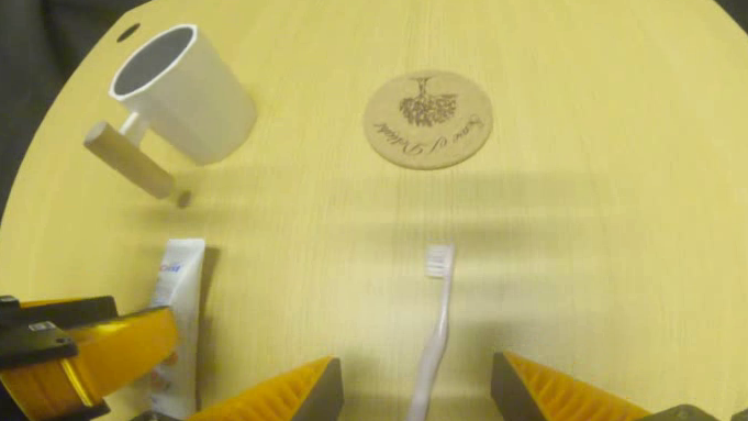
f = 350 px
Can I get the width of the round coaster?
roughly 3.3 in
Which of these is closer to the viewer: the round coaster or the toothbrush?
the toothbrush
